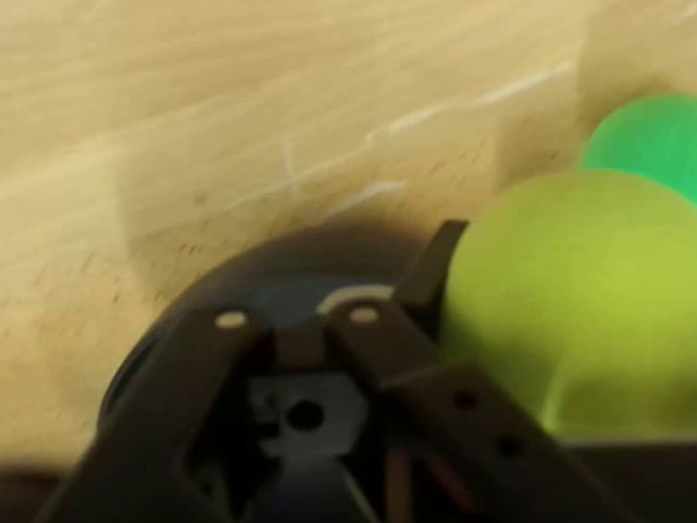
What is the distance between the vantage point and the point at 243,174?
29.5cm

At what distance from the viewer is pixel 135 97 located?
11.06 inches

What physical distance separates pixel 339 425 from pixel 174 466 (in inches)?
1.30

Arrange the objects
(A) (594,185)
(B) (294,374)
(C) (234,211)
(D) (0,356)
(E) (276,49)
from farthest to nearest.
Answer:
(D) (0,356) → (C) (234,211) → (E) (276,49) → (A) (594,185) → (B) (294,374)

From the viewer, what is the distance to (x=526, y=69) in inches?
10.17

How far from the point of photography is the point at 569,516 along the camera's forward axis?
0.070 meters

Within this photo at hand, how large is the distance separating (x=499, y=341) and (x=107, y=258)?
0.233 m

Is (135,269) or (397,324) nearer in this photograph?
(397,324)

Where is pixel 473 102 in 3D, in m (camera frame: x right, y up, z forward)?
(0.044, 0.056, 0.268)

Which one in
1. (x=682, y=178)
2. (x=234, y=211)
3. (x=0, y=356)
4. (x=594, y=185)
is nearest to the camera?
(x=594, y=185)

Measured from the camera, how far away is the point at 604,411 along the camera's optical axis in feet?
0.380

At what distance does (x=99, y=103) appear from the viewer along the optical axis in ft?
0.931

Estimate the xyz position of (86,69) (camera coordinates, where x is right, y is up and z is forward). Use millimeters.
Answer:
(-88, 66, 277)

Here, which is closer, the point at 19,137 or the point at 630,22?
the point at 630,22

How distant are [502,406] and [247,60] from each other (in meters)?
0.203

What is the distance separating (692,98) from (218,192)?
0.173 meters

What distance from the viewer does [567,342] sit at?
0.393 ft

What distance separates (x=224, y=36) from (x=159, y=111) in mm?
38

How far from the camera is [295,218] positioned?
30.4 cm

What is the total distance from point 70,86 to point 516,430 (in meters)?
0.239

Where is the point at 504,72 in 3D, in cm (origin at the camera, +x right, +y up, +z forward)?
(5.4, 6.5, 26.0)

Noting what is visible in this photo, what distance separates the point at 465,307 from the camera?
13.1 cm
